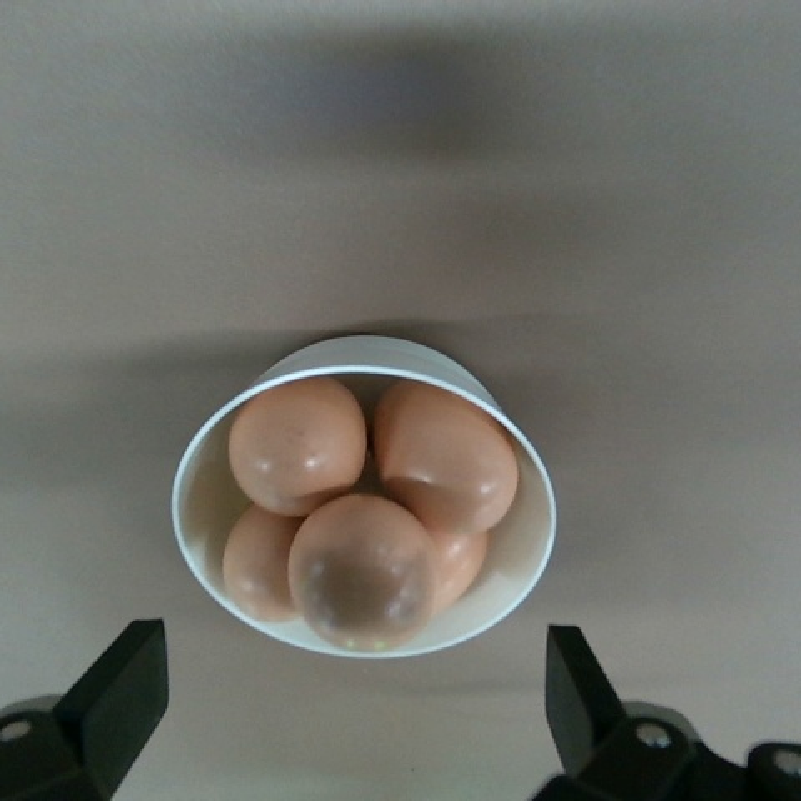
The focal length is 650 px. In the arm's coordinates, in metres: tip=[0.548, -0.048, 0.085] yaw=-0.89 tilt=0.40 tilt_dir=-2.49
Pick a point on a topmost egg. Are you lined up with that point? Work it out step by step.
Topmost egg: at (359, 571)
Spot straight below the gripper: (365, 596)
Gap right in the image ≈ -0.001 m
Gap up in the image ≈ 0.006 m
Image right, in the arm's axes = (cos(yaw), sin(yaw)) = (cos(-0.89), sin(-0.89)) = (0.629, -0.777)
Image up, in the arm's axes = (-sin(yaw), cos(yaw)) = (0.777, 0.629)
Move = gap right × image right + gap up × image up = -0.001 × (0.629, -0.777) + 0.006 × (0.777, 0.629) = (0.004, 0.005) m
Goal = tip + move = (0.548, -0.048) + (0.004, 0.005) = (0.552, -0.043) m
Distance to move = √(0.004² + 0.005²) = 0.006 m
Lined up (within 0.02 m)? 0.006 < 0.02, so yes
